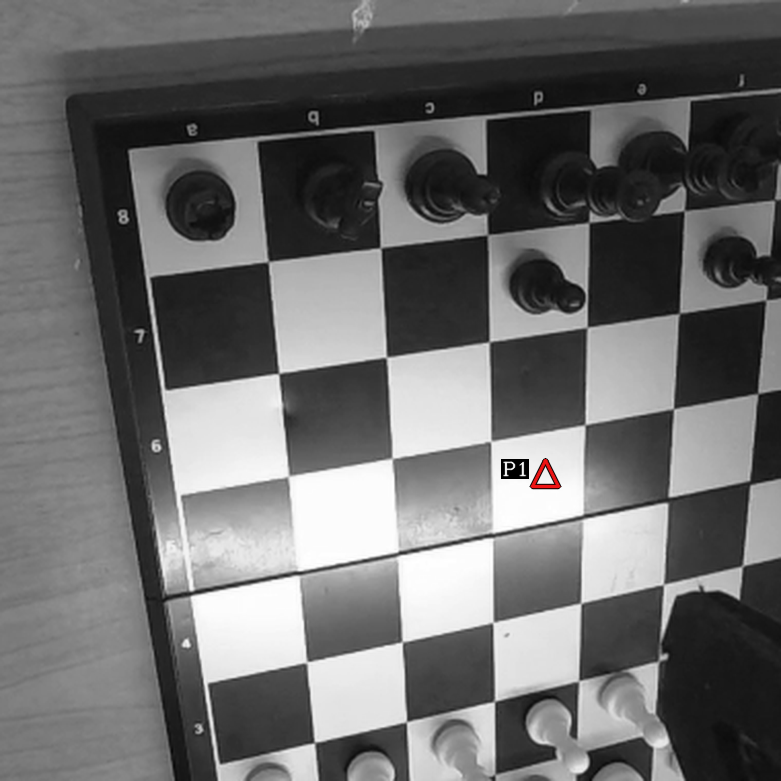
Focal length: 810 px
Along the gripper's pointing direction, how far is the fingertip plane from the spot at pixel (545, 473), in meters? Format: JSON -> {"result_m": 0.141}
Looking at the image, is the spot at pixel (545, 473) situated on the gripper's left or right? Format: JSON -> {"result": "right"}
